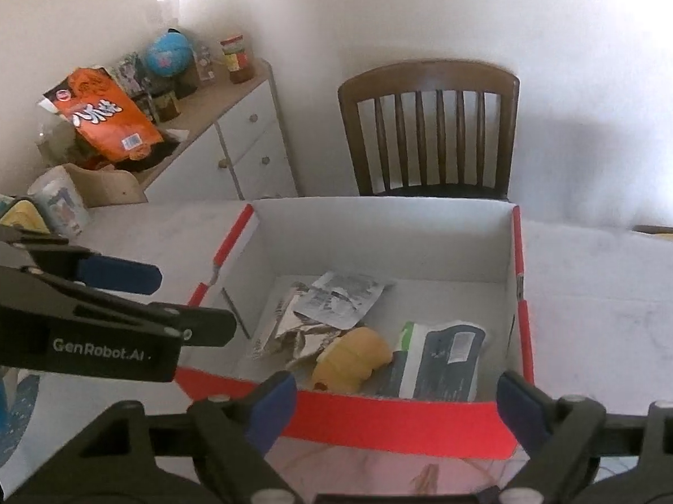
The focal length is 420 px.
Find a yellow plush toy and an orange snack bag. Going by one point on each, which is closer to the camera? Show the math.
Yellow plush toy: at (350, 359), depth: about 34.9 cm
Orange snack bag: at (89, 97), depth: about 52.8 cm
Depths: 34.9 < 52.8
Closer: yellow plush toy
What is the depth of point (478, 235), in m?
0.41
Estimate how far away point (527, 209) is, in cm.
125.8
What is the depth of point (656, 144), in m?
1.00
